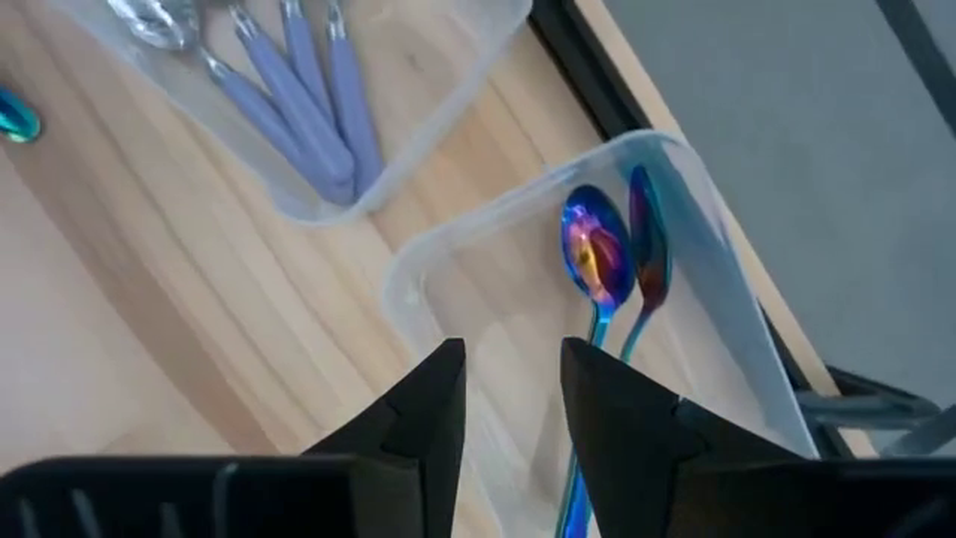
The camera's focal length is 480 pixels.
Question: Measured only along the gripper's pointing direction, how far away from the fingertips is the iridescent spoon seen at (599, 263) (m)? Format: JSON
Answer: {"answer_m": 0.139}

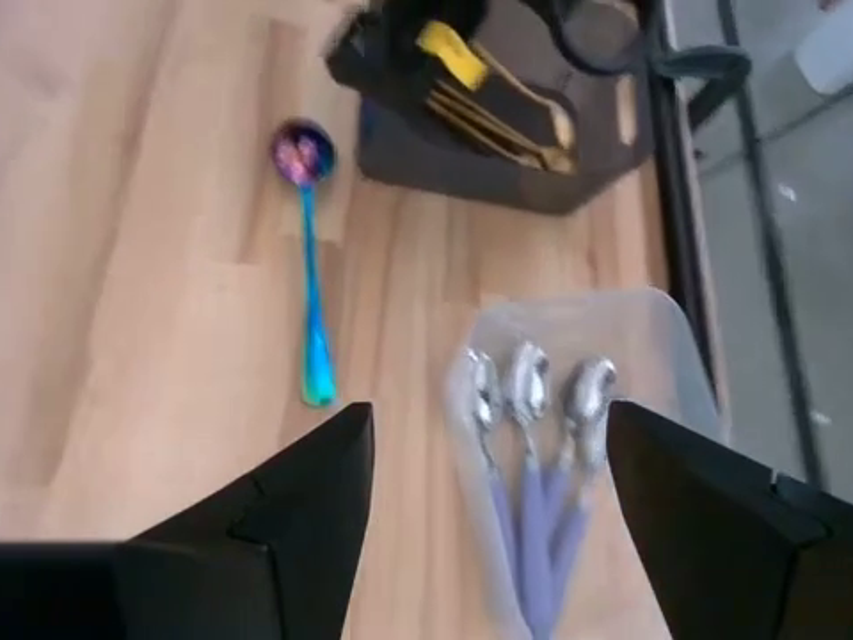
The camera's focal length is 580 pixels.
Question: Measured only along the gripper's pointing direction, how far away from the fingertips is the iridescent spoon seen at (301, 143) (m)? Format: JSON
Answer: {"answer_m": 0.318}

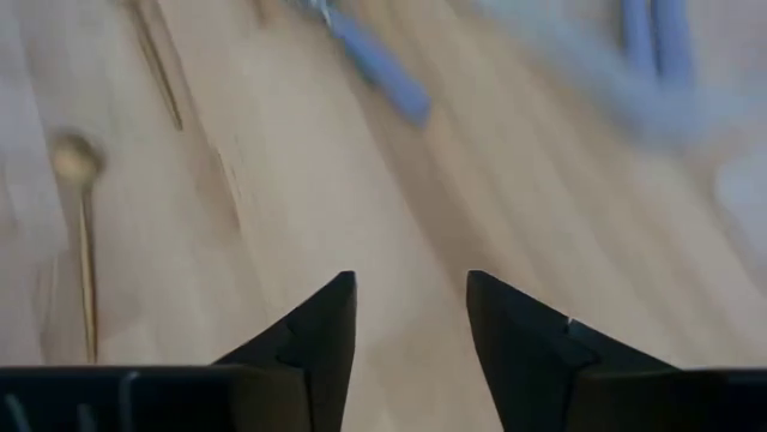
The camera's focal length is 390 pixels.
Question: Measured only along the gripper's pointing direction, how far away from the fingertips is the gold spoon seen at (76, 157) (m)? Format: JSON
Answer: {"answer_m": 0.194}

